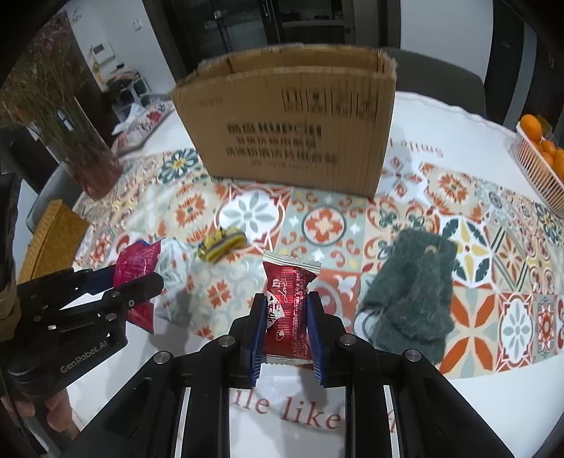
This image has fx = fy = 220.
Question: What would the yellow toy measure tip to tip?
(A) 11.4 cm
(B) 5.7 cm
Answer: B

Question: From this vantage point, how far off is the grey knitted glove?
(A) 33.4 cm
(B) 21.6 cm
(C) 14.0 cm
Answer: C

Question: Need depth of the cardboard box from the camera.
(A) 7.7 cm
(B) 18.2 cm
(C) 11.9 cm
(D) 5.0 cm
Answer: B

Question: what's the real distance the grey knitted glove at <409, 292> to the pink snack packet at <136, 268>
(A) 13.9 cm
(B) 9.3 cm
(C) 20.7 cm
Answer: C

